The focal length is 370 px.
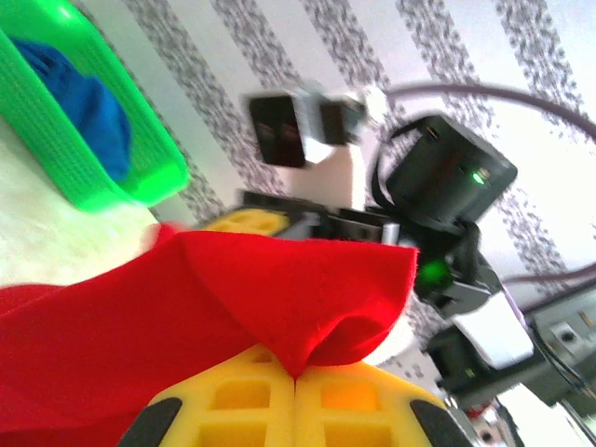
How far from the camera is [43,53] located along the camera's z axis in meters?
0.55

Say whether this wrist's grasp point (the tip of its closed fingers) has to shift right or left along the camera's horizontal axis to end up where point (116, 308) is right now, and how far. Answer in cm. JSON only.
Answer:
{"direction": "left", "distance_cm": 5.4}

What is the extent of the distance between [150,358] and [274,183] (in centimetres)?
64.3

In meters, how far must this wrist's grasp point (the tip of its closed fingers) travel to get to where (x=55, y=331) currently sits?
0.08

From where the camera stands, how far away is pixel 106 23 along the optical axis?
2.215ft

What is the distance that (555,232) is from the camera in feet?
2.37

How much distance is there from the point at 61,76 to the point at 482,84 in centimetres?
69.4

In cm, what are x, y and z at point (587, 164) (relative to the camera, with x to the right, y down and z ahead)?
(55.1, -11.6, 67.5)

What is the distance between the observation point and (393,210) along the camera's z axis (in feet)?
0.83

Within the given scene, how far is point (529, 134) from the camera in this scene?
66.8cm

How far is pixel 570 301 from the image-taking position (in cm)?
74.2

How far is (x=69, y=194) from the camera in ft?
1.71

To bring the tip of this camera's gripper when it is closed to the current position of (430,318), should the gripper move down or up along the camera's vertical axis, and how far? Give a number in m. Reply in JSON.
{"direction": "down", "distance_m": 0.170}

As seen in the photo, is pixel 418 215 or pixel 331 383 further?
pixel 418 215

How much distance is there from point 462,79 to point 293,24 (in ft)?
1.04

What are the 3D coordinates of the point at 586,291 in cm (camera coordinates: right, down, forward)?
(59.8, 13.1, 73.5)

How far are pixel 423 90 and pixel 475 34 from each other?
0.12 metres

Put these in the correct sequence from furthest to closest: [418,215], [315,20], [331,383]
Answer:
[315,20]
[418,215]
[331,383]

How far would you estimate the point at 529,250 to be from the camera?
74.0 cm

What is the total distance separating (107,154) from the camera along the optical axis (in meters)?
0.56

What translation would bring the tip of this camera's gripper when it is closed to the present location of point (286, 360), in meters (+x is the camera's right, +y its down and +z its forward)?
(-0.002, -0.006, -0.018)

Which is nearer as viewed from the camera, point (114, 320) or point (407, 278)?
point (407, 278)

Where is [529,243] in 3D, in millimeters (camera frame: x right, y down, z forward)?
(482, 34, 736)

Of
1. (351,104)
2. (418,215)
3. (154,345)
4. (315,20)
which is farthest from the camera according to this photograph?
(315,20)

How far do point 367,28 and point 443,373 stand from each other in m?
0.57

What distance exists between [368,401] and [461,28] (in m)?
0.72
